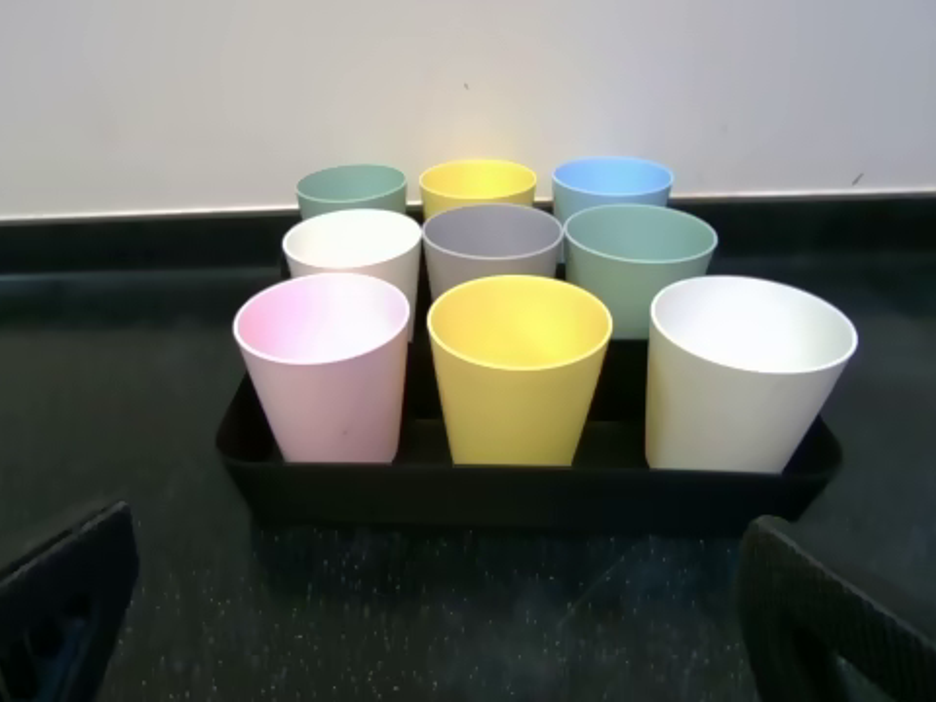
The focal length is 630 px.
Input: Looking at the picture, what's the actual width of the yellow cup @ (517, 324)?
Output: Close to 63 mm.
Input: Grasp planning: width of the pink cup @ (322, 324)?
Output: Looks like 63 mm.
